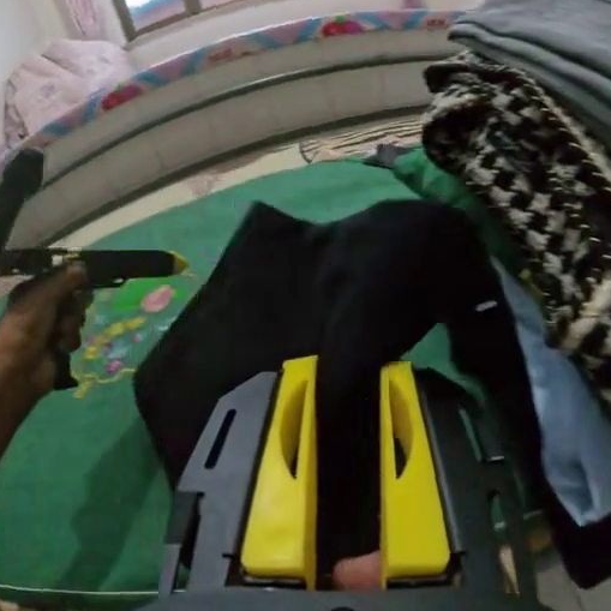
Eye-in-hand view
- Guess how far pixel (477, 84) is from the lens. Tell me briefly.
- I'd say 9.1 in.
- Distance of pixel (562, 274) from the lens? Tell me briefly.
- About 6.8 in from the camera.
- Calculate the distance from pixel (148, 286) to pixel (562, 274). Tell me briefly.
- Close to 23.8 in.
- Estimate depth: pixel (204, 135). Tell me briefly.
- Roughly 48.1 in.
- How much distance separates the camera from pixel (94, 162)? Tell me briefly.
- Maybe 45.6 in.
- What's the depth of pixel (148, 286) in this frame? Tell me briefly.
- Around 23.0 in.
- What distance is there between pixel (90, 150) and pixel (477, 84)? Tell me briefly.
- About 54.6 in apart.
- Work out how far pixel (94, 441) is from the camera's viewpoint. Tell me briefly.
- I'd say 14.9 in.
